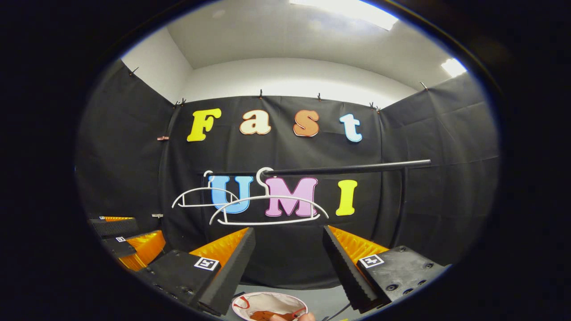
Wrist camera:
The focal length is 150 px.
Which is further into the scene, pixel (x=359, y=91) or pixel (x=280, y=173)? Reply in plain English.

Pixel (x=359, y=91) sits farther back.

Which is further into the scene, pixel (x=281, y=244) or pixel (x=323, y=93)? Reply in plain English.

Pixel (x=323, y=93) sits farther back.

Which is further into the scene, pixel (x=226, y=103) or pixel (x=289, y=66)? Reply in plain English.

Pixel (x=289, y=66) sits farther back.

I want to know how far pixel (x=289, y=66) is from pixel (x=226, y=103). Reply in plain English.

Estimated: 885 mm.

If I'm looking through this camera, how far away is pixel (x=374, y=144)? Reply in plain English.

Depth: 1078 mm.

